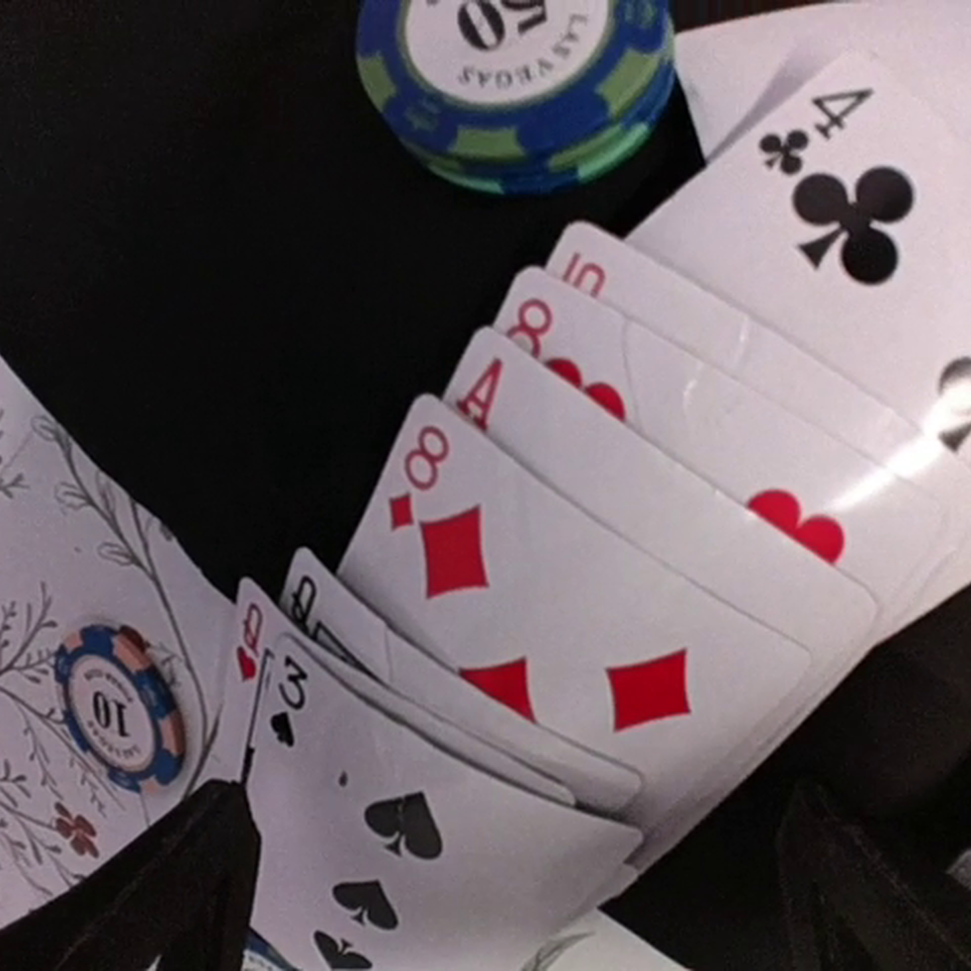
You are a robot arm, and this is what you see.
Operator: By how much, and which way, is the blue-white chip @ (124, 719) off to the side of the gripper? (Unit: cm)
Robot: 8.4 centimetres to the left.
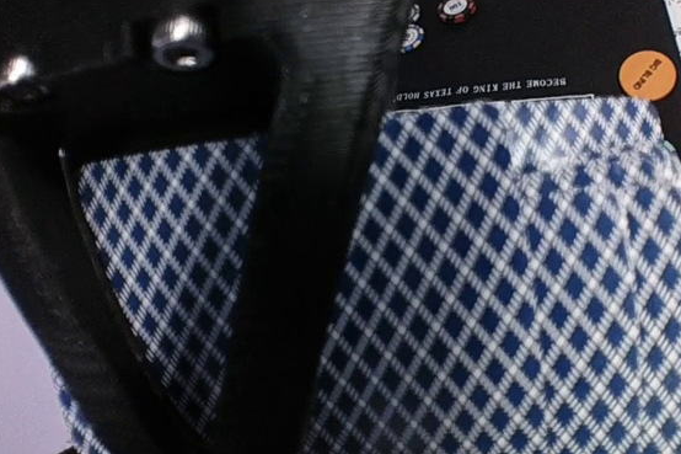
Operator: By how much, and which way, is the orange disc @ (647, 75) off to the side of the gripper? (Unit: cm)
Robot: 21.0 centimetres to the right.
